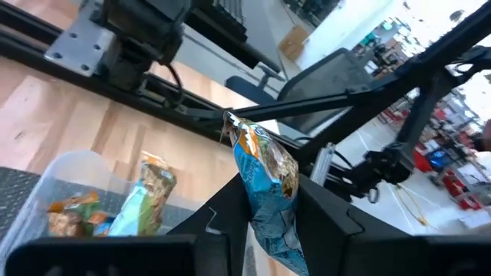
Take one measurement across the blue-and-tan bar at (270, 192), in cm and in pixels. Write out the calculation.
Physical size ≈ 1.9 cm
Edges: (248, 199), (298, 184)
Size in the image = √((298 − 248)² + (199 − 184)²) = 52 px
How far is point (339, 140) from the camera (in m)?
0.47
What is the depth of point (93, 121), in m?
0.30
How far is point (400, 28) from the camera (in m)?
3.98
